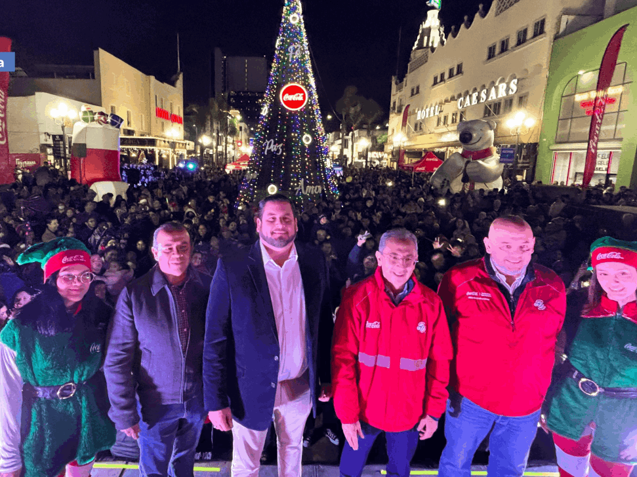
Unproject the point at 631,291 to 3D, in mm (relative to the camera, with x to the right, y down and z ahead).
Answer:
(1956, 329, 2436)

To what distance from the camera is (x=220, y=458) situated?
11.4 feet

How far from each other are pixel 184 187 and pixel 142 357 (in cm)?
1031

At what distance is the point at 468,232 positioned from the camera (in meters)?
6.82

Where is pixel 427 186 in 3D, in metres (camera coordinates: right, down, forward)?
(4.60, -2.20, 16.53)

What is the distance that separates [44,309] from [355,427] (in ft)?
6.76

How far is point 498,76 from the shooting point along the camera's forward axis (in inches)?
1207

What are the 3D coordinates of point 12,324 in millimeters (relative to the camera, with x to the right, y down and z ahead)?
(-1759, 492, 2285)

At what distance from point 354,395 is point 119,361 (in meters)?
1.48

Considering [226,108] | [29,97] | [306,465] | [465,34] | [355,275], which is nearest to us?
[306,465]

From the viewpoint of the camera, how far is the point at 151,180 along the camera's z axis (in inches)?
745

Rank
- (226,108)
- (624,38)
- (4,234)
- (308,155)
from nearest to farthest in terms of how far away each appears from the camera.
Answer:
(4,234) → (308,155) → (624,38) → (226,108)

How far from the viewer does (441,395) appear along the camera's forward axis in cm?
258

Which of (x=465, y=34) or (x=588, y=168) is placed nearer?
(x=588, y=168)

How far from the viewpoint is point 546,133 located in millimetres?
25760

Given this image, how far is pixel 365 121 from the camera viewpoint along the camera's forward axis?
6048 cm

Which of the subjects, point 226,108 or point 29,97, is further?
point 226,108

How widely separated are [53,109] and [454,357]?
2435cm

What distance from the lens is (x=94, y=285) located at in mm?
4237

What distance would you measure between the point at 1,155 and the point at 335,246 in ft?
37.4

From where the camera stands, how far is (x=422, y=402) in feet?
8.65

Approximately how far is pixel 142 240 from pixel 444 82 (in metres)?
40.6

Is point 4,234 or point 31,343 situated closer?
point 31,343
